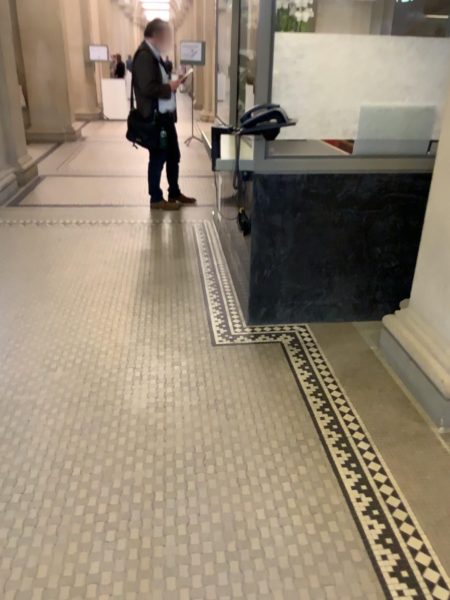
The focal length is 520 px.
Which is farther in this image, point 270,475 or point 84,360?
point 84,360

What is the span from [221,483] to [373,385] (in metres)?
1.01

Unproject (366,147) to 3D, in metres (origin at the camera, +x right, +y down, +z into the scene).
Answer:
(0.77, -0.83, 2.82)

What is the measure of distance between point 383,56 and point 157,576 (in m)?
2.55

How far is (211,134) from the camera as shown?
2783mm

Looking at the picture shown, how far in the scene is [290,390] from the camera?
255 centimetres

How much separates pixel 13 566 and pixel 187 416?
36.1 inches

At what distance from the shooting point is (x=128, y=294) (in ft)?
11.7

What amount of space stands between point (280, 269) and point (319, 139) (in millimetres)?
750

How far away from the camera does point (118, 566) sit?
1.63 metres

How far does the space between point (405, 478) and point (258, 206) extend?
1589 millimetres

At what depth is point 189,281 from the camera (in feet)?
12.5

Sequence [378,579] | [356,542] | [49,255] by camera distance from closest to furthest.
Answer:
[378,579], [356,542], [49,255]

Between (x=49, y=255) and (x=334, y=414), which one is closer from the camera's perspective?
(x=334, y=414)

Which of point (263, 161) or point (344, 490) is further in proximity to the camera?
point (263, 161)

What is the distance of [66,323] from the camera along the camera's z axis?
124 inches

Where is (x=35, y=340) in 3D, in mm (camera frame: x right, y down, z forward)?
(-1077, 232, 2949)

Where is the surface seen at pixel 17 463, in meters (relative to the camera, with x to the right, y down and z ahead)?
(-0.81, 0.64, 2.05)

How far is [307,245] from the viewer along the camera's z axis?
299cm

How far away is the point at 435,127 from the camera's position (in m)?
2.77

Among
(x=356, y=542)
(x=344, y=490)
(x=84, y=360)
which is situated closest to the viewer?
(x=356, y=542)

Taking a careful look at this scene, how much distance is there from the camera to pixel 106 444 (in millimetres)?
2161

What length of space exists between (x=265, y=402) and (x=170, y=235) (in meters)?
2.64
